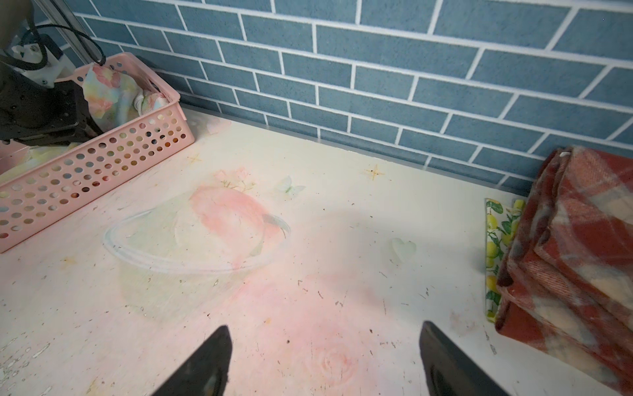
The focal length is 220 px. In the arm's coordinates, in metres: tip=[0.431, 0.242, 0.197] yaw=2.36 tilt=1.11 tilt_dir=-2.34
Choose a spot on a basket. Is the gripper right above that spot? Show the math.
Basket: pixel (103, 171)
Spot straight below the gripper: (323, 365)
Gap right in the picture ≈ -0.342 m
Gap up in the picture ≈ 0.238 m
Picture right, in the arm's axes = (cos(yaw), sin(yaw)) = (cos(2.36), sin(2.36)) = (-0.710, 0.704)
Picture up, in the arm's axes = (-sin(yaw), cos(yaw)) = (-0.704, -0.710)
Move = gap right × picture right + gap up × picture up = -0.342 × (-0.710, 0.704) + 0.238 × (-0.704, -0.710) = (0.075, -0.410) m
New position = tip + move = (0.431, 0.242) + (0.075, -0.410) = (0.506, -0.168) m
Distance to move = √(0.075² + (-0.410)²) = 0.417 m
Lined up (within 0.02 m)? 0.417 ≥ 0.02, so no
